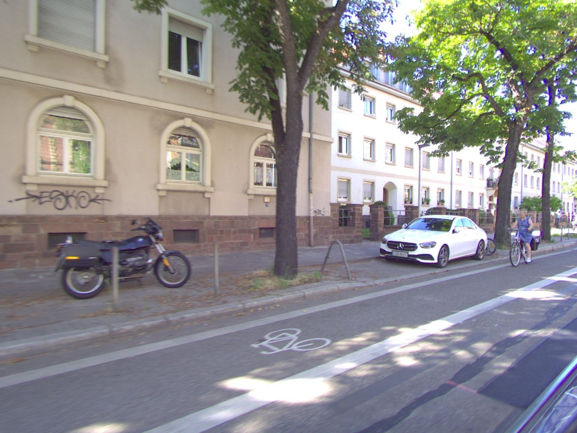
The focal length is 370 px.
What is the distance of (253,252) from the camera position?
11607 millimetres

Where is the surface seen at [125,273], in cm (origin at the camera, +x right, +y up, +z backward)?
(-271, -91, -606)

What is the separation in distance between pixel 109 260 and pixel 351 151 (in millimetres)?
20747

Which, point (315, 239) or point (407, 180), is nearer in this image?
point (315, 239)

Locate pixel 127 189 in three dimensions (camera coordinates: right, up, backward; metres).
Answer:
(-4.18, 0.68, -9.43)

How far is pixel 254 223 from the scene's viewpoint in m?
12.1

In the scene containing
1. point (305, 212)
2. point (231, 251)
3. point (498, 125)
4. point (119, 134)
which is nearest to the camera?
point (119, 134)

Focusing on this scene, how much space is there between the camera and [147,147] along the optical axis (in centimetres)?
974

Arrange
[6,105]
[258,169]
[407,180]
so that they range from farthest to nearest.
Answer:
1. [407,180]
2. [258,169]
3. [6,105]

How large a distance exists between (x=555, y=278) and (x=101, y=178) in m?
11.0

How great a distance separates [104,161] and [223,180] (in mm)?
3460

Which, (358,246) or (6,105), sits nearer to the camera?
(6,105)

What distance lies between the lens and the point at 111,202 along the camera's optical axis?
920 centimetres

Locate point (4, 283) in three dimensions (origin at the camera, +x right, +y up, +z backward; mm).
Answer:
(-5157, -1179, -6601)

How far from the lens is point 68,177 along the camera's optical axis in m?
8.70

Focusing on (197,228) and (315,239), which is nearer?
(197,228)

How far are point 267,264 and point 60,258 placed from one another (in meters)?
4.68

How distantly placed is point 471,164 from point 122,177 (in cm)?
3611

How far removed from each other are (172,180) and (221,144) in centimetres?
191

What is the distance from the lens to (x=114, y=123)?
921 centimetres

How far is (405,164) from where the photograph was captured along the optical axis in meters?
29.1

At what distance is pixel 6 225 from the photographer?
773 centimetres

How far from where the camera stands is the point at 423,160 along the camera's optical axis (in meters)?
30.9
